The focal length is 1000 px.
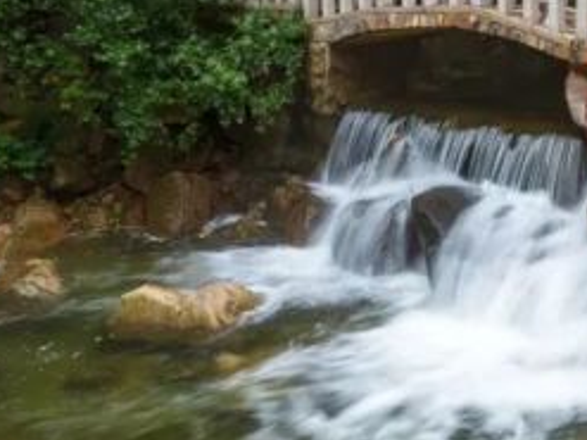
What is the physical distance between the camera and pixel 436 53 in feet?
49.7

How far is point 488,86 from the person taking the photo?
14.1 meters

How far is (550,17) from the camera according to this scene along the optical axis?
32.9ft

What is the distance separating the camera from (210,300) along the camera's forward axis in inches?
385

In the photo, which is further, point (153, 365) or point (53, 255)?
point (53, 255)

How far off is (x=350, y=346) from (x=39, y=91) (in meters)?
5.86

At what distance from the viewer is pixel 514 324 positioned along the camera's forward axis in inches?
367

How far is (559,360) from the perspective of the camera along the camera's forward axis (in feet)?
27.6

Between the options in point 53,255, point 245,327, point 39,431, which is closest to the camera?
point 39,431

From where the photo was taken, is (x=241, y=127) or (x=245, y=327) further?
(x=241, y=127)

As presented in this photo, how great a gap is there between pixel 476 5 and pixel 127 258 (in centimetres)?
489

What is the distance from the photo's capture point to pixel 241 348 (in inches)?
366

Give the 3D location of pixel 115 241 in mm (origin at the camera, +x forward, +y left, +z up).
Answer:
(12362, 2093, -248)

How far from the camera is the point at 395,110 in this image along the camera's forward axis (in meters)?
12.6

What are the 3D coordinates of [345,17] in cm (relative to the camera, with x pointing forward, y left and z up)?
(1205, -64, 244)

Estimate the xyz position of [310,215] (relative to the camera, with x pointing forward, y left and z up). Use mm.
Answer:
(11822, -213, 59)

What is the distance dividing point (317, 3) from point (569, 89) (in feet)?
12.3

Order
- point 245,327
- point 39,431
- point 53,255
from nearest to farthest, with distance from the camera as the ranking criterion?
point 39,431 < point 245,327 < point 53,255

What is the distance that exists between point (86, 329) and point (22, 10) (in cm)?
467

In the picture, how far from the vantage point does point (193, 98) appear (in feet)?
38.7

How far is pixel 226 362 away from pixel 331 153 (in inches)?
171

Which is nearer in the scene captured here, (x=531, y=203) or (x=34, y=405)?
(x=34, y=405)

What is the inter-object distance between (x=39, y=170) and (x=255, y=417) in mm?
6000
